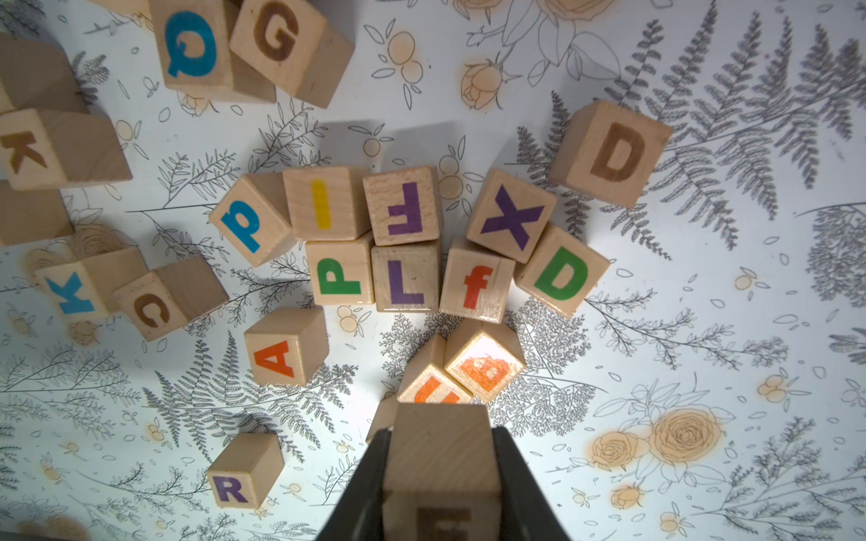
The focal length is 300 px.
1. Next, the distance between the block at pixel 614,141 and the green letter at pixel 564,258. Give it in m. No need to be exact.
Around 0.04 m, point to point.
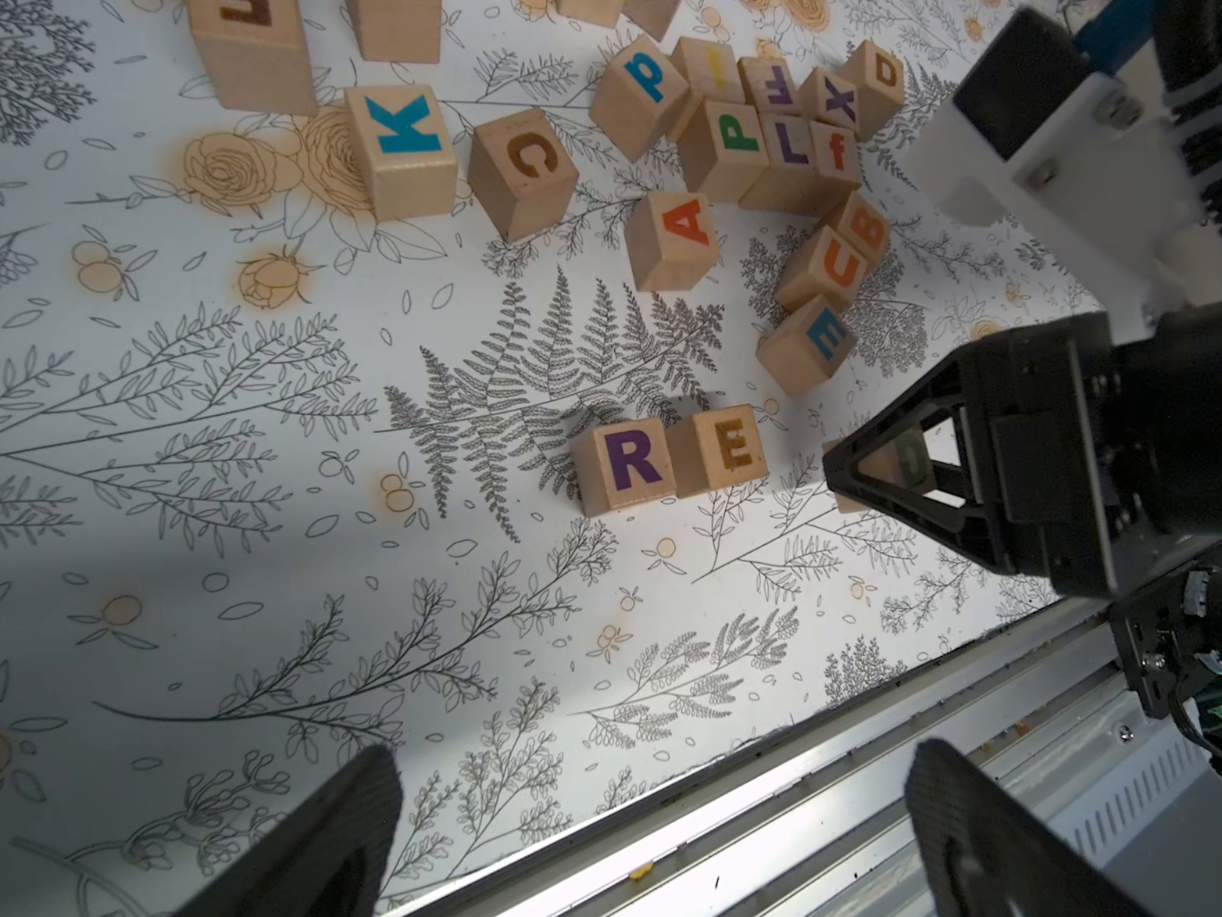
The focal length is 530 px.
2. Next, the distance between the white flower-print table cover at pixel 247,552 and the pale block at pixel 403,145. Give it in m. No need to be exact.
Around 0.14 m, point to point.
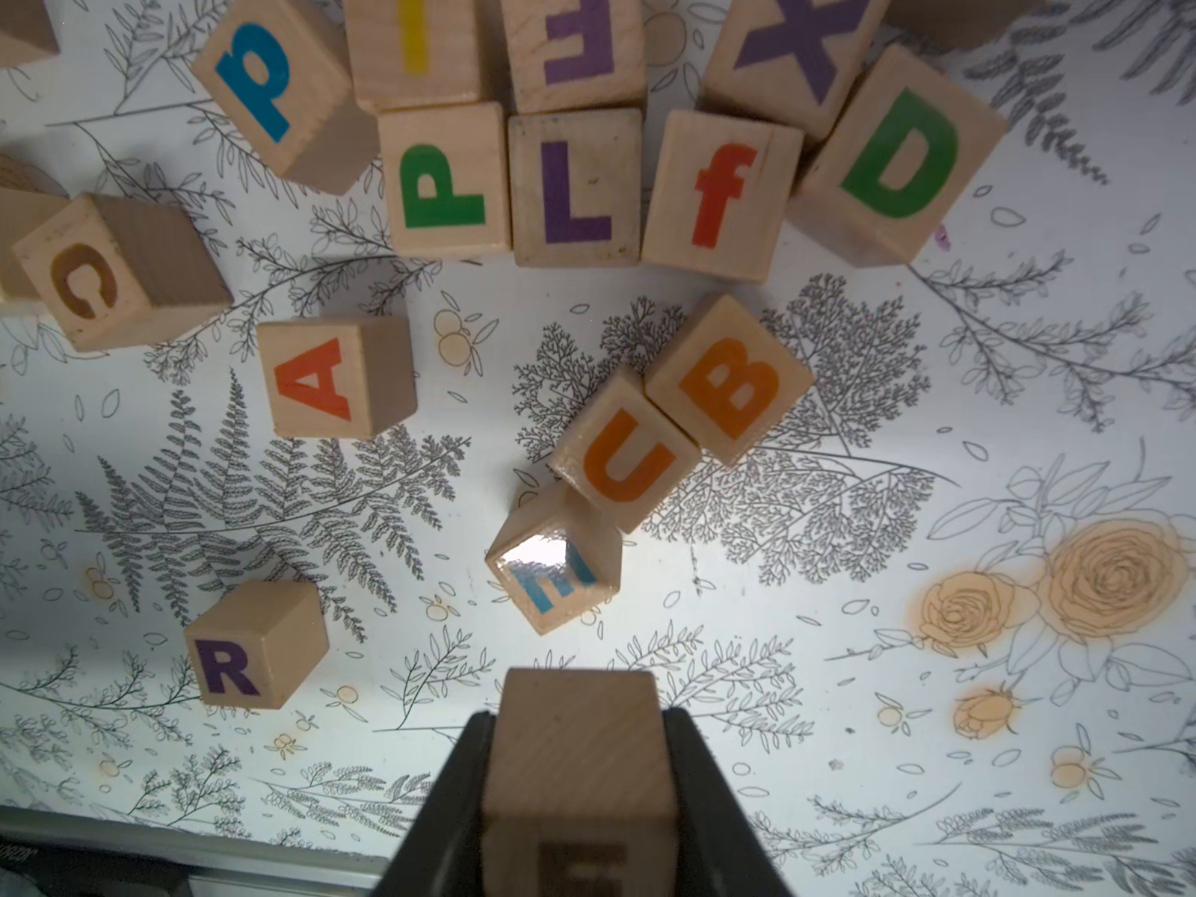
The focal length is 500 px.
3. Next, the distance between the pale block at pixel 577,801 and the green letter at pixel 911,116. Give it in m. No need to be exact.
Around 0.13 m, point to point.
